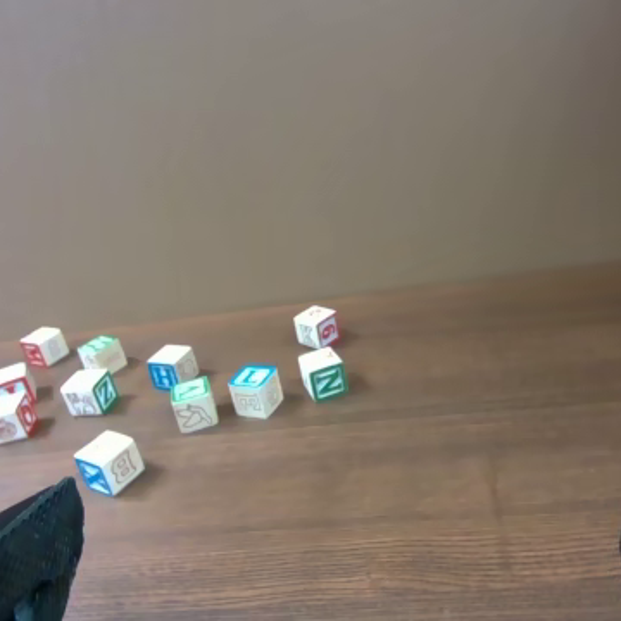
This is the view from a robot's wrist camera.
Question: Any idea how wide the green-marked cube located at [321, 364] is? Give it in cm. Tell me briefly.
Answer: roughly 3.5 cm

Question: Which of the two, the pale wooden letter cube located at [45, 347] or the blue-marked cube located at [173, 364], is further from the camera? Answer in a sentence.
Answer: The more distant is the pale wooden letter cube.

